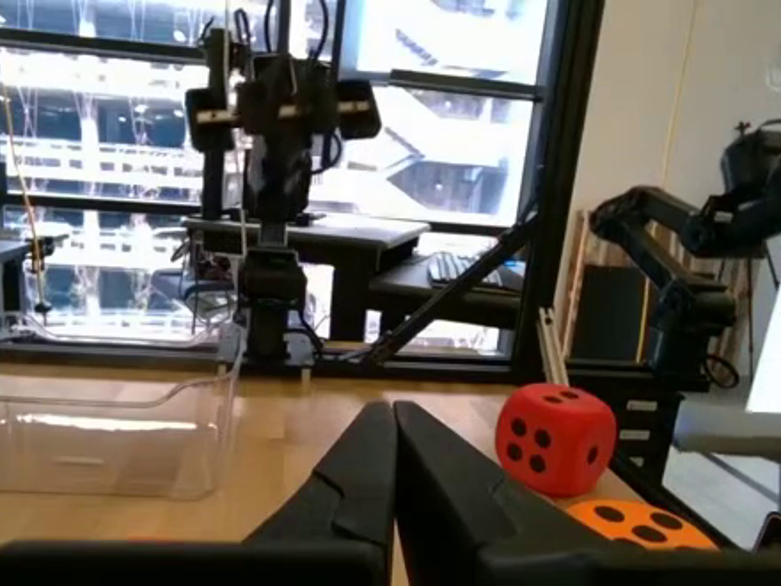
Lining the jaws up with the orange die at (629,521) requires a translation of 0.164 meters to the right and 0.167 meters down.
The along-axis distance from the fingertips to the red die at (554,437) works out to 0.341 meters.
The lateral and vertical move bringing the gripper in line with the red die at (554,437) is 0.182 meters to the right and 0.206 meters down.
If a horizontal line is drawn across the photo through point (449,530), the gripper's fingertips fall above it.
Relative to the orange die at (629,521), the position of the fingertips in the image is higher.
